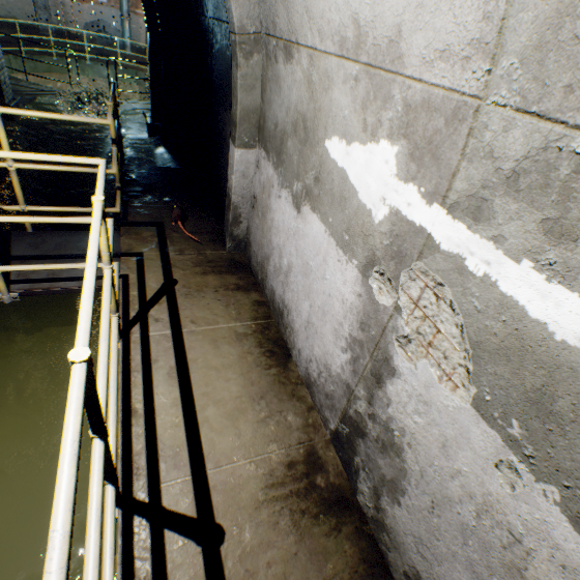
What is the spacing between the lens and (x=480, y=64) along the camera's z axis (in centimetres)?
105

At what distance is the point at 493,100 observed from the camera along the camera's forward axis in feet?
3.42

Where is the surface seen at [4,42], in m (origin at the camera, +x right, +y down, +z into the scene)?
(-13.22, -11.46, 15.18)

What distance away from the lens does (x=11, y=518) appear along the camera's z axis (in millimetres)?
2525

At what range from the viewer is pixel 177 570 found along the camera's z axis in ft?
5.70

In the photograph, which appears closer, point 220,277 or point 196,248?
point 220,277

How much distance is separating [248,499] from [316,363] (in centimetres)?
100

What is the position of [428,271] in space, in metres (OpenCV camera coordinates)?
(0.61, -0.08, 1.45)

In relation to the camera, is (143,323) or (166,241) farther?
(166,241)

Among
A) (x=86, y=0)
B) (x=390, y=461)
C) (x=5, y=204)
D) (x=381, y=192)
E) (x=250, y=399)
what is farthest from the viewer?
(x=86, y=0)

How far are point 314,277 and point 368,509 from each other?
60.7 inches

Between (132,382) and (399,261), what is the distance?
2098 millimetres

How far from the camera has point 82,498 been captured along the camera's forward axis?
2708mm

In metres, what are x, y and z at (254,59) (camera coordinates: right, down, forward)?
(-0.32, -2.06, 2.92)

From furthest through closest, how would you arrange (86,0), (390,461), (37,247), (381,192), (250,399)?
(86,0) > (37,247) > (250,399) > (390,461) > (381,192)

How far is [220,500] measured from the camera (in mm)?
2018

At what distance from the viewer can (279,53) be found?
255cm

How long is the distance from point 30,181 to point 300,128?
6566 mm

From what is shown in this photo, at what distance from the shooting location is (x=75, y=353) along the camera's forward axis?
1.16 metres

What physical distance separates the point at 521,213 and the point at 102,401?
6.15 feet

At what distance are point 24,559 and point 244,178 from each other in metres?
3.61

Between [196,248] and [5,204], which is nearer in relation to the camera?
[196,248]

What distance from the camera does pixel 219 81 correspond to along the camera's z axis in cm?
461
